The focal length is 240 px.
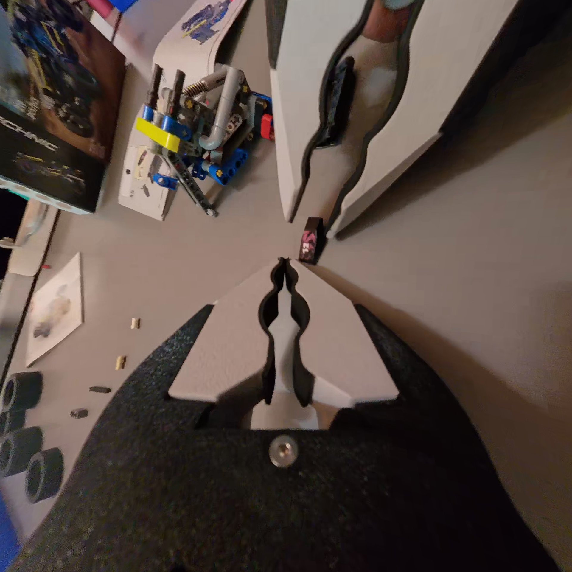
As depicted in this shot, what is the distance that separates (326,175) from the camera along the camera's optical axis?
155mm

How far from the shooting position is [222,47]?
243mm

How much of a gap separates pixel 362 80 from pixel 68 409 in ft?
1.302

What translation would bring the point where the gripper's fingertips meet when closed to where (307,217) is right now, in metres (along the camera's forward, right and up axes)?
(0.003, 0.014, 0.030)

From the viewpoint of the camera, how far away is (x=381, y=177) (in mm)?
104

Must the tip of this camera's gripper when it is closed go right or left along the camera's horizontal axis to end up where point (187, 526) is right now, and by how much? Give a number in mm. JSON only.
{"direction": "left", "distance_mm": 17}

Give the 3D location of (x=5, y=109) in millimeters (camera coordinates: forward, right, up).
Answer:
(243, -283, 178)

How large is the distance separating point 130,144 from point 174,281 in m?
0.188

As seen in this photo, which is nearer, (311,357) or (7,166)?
(311,357)

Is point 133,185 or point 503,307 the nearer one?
point 503,307

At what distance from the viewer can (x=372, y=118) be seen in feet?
0.483

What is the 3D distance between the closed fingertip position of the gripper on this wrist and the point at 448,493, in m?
0.124

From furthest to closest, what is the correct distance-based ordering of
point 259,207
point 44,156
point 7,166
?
point 44,156
point 7,166
point 259,207

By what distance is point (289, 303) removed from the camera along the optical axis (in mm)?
150

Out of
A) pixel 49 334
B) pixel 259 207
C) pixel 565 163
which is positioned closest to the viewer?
pixel 565 163

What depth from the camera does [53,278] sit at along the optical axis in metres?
0.333

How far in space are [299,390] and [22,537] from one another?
1.289 ft

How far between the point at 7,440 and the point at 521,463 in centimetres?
44.0

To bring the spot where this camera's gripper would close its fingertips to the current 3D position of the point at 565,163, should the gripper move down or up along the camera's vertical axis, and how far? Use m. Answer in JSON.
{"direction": "up", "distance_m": 0.036}

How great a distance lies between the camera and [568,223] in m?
0.095

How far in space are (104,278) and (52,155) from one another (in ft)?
0.501

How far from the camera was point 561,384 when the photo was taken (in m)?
0.088

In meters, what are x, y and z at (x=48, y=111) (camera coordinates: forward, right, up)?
(0.272, -0.270, 0.198)

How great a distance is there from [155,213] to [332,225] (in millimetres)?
196

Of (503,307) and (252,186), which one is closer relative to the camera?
(503,307)

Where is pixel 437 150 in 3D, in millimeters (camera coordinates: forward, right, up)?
(125, 79, 70)

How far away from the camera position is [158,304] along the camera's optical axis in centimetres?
21.4
